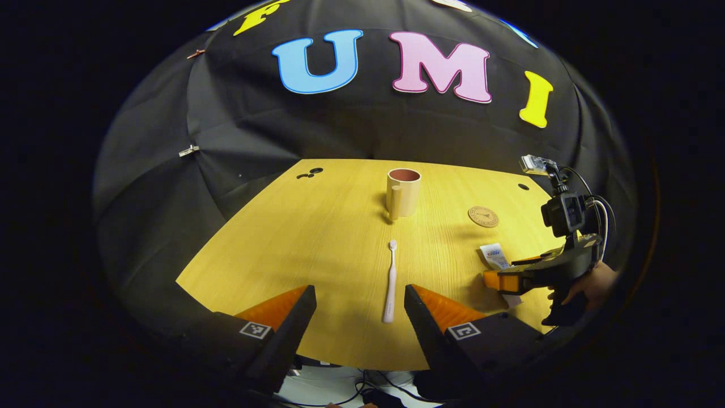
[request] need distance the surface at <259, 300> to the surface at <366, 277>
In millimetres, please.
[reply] about 194 millimetres
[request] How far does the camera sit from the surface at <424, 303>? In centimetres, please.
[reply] about 10.9 centimetres
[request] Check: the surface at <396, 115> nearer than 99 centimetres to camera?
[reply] yep
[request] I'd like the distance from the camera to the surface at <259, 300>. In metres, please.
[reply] about 0.236 metres
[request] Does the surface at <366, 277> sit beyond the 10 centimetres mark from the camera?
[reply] yep
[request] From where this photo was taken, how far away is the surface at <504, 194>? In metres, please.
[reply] about 0.477 metres
